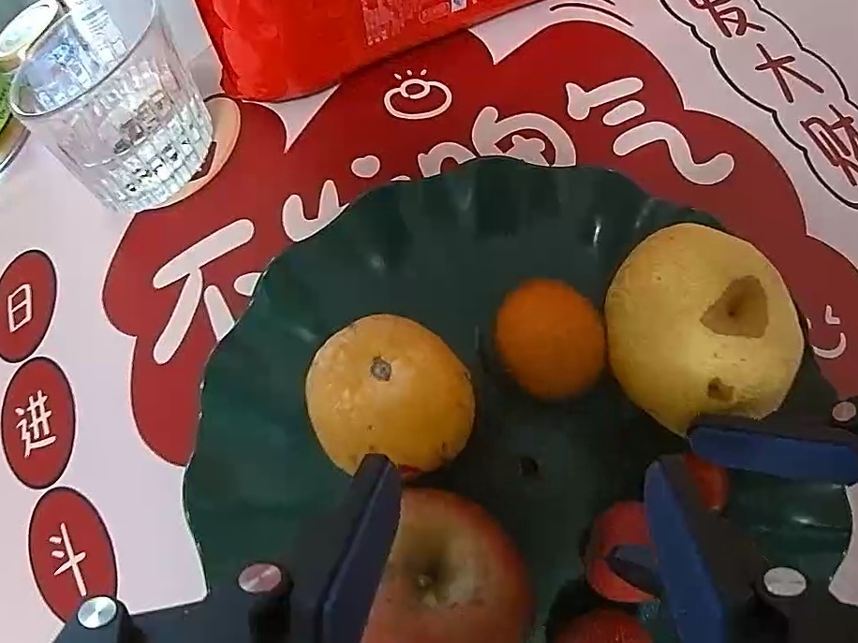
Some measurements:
Input: Image-space vertical direction needed to move the mandarin onto the green plate near (423, 233): up or down?
Output: up
Input: The yellow pear is where the mandarin has to end up. Which way does it move, left or right?
Output: right
Input: To reach the yellow pear, does the red apple need to go left or right, judging by the image?
Output: right
